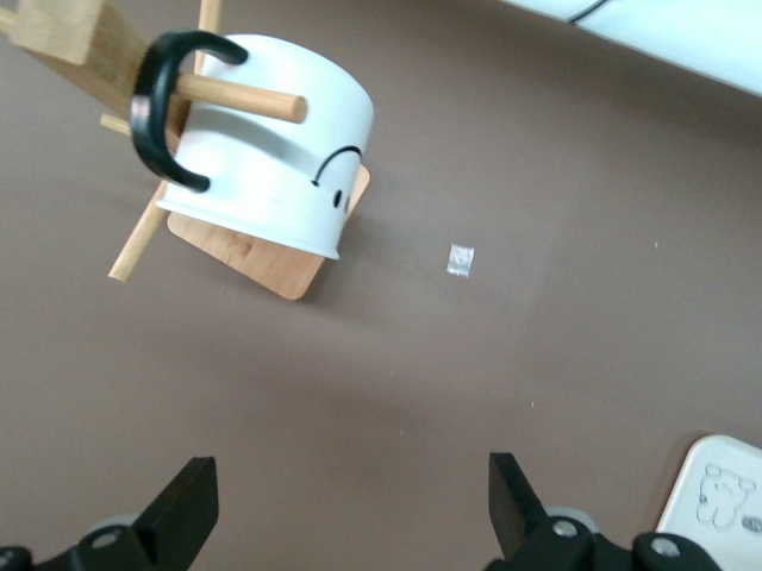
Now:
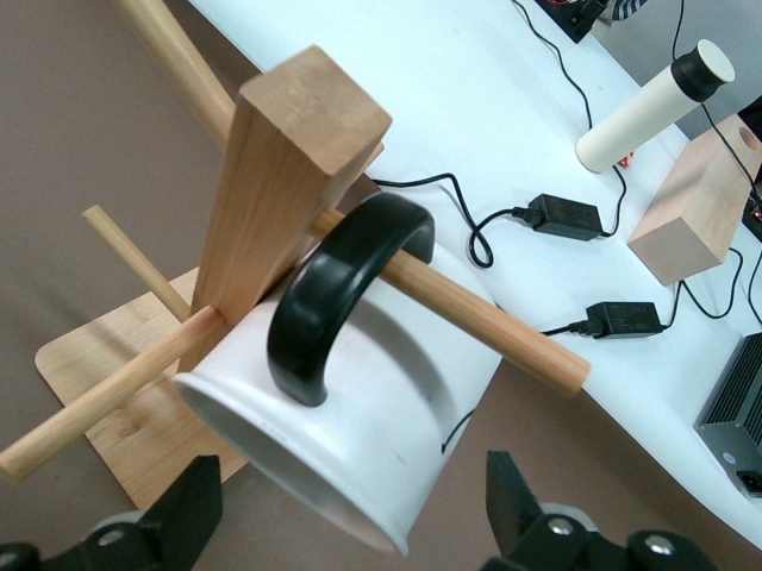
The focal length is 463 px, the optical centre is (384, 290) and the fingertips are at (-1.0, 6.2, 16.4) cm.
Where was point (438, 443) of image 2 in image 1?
[305, 181]
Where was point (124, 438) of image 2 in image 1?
[246, 255]
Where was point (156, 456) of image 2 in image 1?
[270, 259]
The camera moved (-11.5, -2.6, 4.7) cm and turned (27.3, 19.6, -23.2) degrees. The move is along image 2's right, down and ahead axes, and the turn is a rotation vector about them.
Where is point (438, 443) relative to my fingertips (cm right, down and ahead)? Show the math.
In image 1: (305, 181)
Lens distortion: small
With the camera's turn undone = (305, 181) rotated by (-27.3, -19.6, 23.2) degrees = (139, 342)
Parallax in x = 139 - 438 = -299 px
Pixels from centre = 139 - 384 = -245 px
Depth = (focal length × move right - pixels from centre × move ahead) / parallax = (463 × (-11.5) - (-245) × 4.7) / (-299) = (-5324.5 - (-1151.5)) / (-299) = -4173 / (-299) = 14.0 cm
Right of the camera = (x - centre x) × depth / focal length = (438 - 384) × 14.0 / 463 = 1.6 cm
Down from the camera = (y - centre y) × depth / focal length = (443 - 290) × 14.0 / 463 = 4.6 cm
From the fingertips = (right, down, depth) - fingertips = (1.6, 4.6, 14.0) - (-1.0, 6.2, 16.4) = (2.6, -1.6, -2.4) cm
Between the fingers? maybe
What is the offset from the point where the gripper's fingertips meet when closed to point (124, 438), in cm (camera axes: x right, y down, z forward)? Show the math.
In image 1: (246, 255)
Lens distortion: small
With the camera's turn undone = (246, 255) rotated by (-27.3, -19.6, 23.2) degrees = (16, 391)
Parallax in x = 16 - 124 = -108 px
Pixels from centre = 16 - 384 = -368 px
Depth = (focal length × move right - pixels from centre × move ahead) / parallax = (463 × (-11.5) - (-368) × 4.7) / (-108) = (-5324.5 - (-1729.6)) / (-108) = -3594.9 / (-108) = 33.3 cm
Right of the camera ≈ -19.0 cm
Down from the camera ≈ 10.7 cm
From the fingertips = (right, down, depth) - fingertips = (-19.0, 10.7, 33.3) - (-1.0, 6.2, 16.4) = (-18.0, 4.5, 16.9) cm
Between the fingers? no
